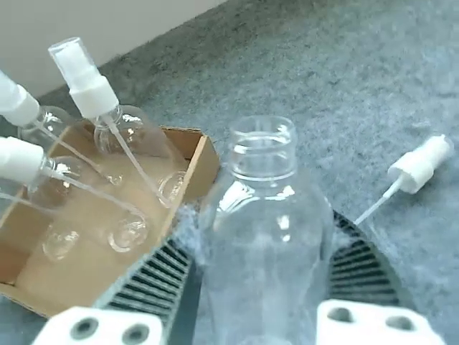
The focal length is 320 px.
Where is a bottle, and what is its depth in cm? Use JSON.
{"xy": [125, 132], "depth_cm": 20.6}
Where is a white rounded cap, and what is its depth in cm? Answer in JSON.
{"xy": [21, 157], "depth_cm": 17.1}
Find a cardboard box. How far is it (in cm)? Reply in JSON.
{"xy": [44, 285], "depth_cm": 26.2}
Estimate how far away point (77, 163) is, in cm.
20.8
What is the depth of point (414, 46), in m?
0.284
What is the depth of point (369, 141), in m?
0.252
